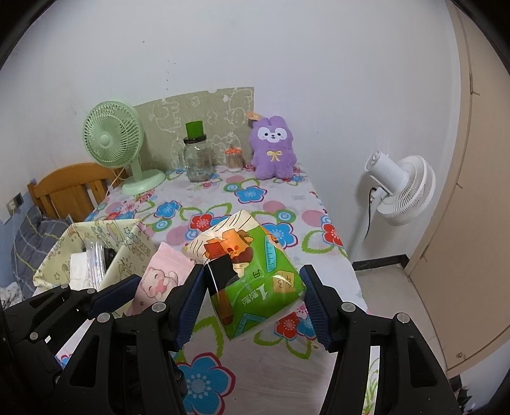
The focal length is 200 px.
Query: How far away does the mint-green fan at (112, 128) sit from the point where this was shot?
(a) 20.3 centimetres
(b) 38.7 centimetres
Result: (b)
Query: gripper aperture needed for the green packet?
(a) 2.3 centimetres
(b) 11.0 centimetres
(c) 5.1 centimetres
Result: (c)
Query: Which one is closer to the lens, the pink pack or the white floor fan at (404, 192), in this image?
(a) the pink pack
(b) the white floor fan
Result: (a)
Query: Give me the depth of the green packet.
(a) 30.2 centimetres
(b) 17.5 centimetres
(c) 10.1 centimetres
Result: (c)
